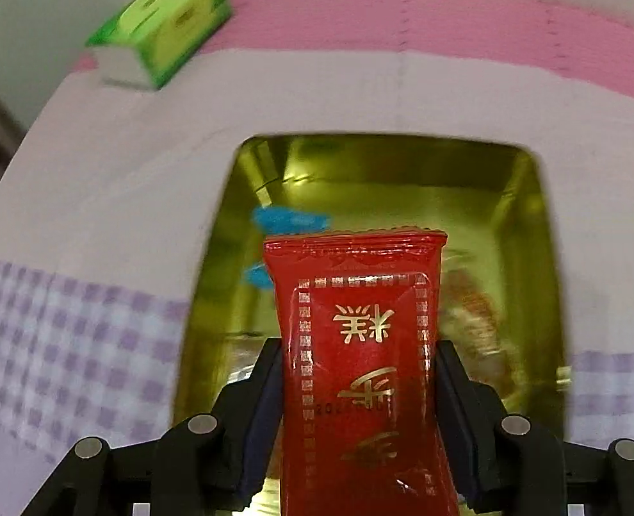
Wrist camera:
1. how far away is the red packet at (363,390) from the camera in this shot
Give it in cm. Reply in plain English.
The z-distance from the camera to the red packet at (363,390) is 10.8 centimetres.
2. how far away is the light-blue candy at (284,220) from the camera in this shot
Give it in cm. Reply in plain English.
The z-distance from the camera to the light-blue candy at (284,220) is 22.9 centimetres.
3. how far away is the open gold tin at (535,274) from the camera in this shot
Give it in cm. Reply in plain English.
The z-distance from the camera to the open gold tin at (535,274) is 19.6 centimetres.
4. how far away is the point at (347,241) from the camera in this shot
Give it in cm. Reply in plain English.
The z-distance from the camera to the point at (347,241) is 12.0 centimetres.
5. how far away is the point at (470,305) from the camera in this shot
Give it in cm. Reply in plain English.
The z-distance from the camera to the point at (470,305) is 18.6 centimetres.
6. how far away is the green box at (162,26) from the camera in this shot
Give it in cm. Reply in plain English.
The z-distance from the camera to the green box at (162,26) is 30.9 centimetres.
